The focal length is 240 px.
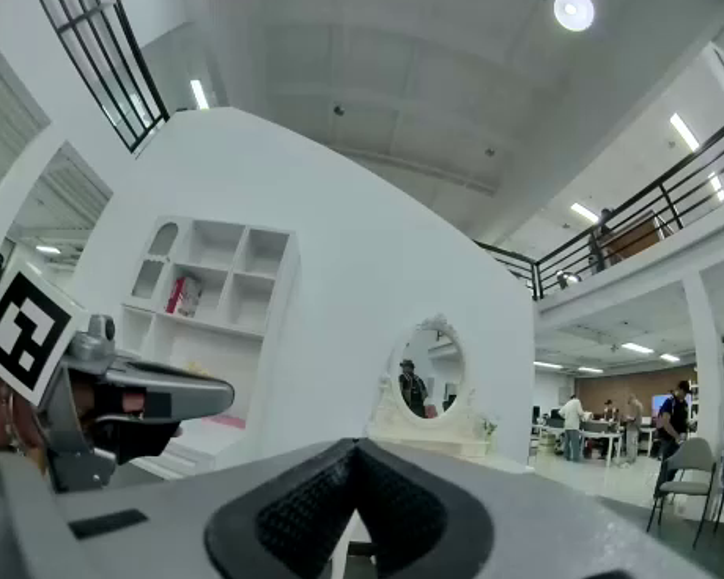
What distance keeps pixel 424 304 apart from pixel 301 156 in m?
1.679

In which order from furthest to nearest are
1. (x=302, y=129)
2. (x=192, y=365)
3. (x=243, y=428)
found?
(x=302, y=129) > (x=192, y=365) > (x=243, y=428)

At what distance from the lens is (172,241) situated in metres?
1.274

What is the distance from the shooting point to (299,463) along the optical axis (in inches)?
3.00

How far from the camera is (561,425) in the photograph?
15.986 feet

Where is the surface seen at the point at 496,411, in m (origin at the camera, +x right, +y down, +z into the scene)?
(0.933, 0.811, 1.361)

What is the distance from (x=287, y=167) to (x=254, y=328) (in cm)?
141.7

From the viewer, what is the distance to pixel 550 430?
16.885 feet

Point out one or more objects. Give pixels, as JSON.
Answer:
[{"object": "mirror", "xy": [428, 383]}]

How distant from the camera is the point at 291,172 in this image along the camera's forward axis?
191.7 centimetres

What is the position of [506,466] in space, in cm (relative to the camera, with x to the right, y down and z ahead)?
(78.1, 91.4, 93.4)

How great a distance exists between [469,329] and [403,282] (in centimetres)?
57.6

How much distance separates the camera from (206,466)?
1.985ft

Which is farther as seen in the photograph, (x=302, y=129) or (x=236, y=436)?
(x=302, y=129)

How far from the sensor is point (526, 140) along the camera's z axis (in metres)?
3.947

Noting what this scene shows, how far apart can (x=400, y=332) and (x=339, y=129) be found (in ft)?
15.884

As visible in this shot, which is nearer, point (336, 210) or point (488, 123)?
point (336, 210)

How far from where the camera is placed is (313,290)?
60.83 inches
